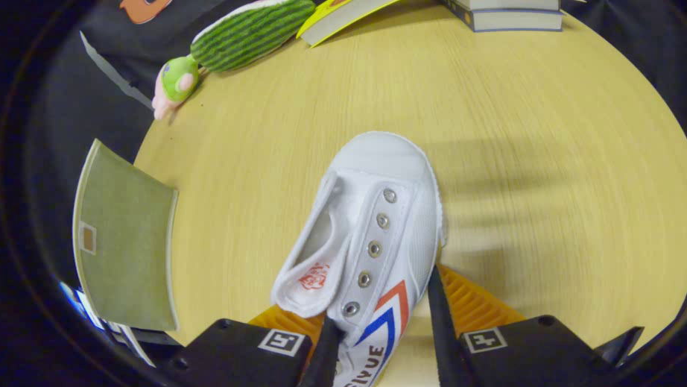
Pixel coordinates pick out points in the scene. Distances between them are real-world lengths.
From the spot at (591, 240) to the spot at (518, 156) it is 92mm.
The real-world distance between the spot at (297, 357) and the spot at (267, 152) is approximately 238mm.
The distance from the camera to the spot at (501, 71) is 170mm.
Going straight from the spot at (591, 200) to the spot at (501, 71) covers 161mm.
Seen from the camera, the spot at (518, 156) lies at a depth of 142mm.
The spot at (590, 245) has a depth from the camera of 96mm.
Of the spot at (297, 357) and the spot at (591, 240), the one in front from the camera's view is the spot at (297, 357).
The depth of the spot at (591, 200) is 104mm.
